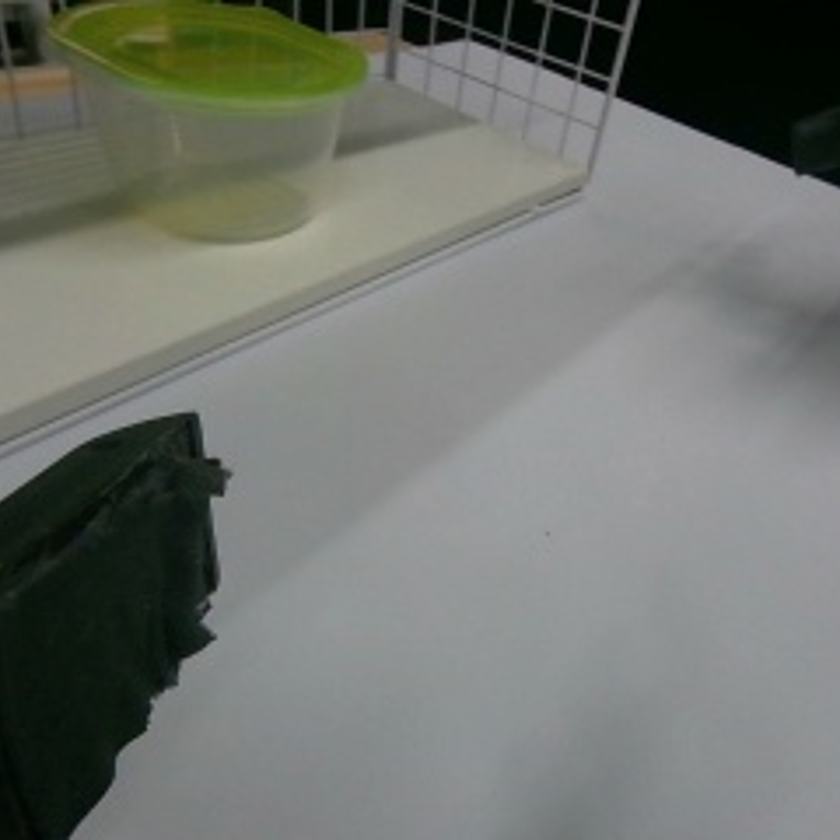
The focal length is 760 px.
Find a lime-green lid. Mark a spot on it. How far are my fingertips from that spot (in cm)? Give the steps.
Where the fingertips would meet: pixel (575, 470), depth: about 11.4 cm
Lime-green lid: pixel (218, 57), depth: about 29.7 cm
Forward = object depth - fingertip depth = 29.7 - 11.4 = 18.3 cm
Right of the fingertips: about -12.5 cm
Down from the fingertips: about -15.0 cm
Total distance = sqrt(forward^2 + right^2 + down^2) = sqrt(18.3^2 + (-12.5)^2 + (-15.0)^2) = 26.8 cm
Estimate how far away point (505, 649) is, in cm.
19.6
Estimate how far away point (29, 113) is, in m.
0.334
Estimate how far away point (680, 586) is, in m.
0.224
